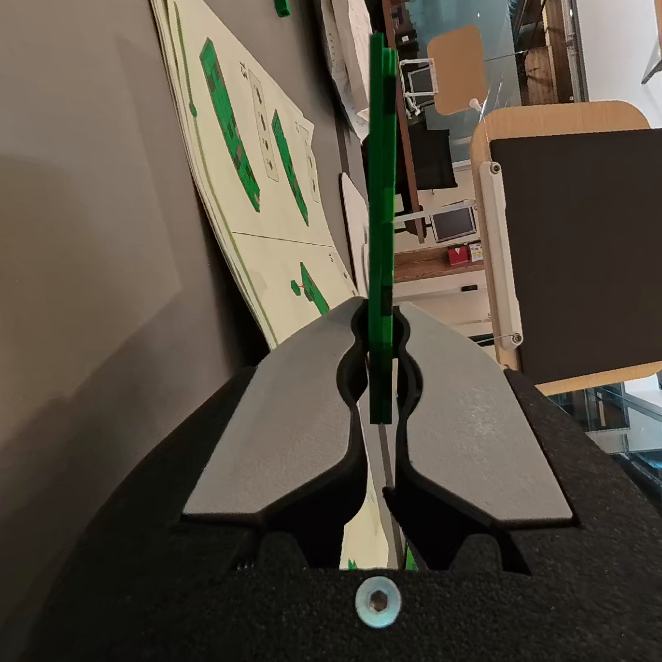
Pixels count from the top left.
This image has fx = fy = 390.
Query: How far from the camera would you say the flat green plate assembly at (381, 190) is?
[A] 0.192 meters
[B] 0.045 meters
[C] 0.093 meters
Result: [C]
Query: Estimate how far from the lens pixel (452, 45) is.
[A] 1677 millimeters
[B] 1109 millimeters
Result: [A]
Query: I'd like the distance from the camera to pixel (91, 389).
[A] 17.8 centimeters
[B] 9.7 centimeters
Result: [B]
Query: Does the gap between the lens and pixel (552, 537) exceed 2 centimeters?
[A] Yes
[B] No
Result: [A]
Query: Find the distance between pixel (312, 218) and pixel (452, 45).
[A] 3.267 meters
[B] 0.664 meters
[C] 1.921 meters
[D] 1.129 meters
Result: [C]
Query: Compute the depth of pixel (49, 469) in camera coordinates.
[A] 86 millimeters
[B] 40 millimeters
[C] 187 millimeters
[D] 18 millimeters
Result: [A]
